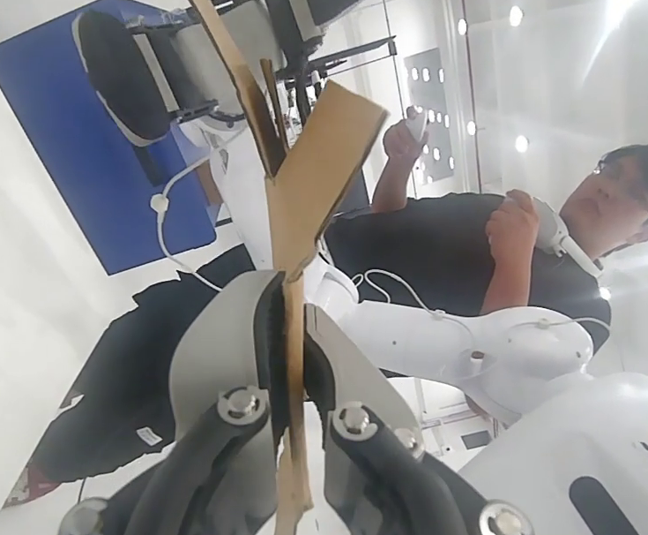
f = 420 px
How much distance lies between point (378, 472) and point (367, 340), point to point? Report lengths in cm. 47.3 cm.
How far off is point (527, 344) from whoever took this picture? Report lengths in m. 0.471 m.
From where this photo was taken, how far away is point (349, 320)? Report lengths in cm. 55.3 cm.
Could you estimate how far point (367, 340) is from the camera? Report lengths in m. 0.544 m.
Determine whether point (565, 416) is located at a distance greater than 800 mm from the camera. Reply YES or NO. NO.
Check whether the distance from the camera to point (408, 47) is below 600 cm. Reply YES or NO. NO.
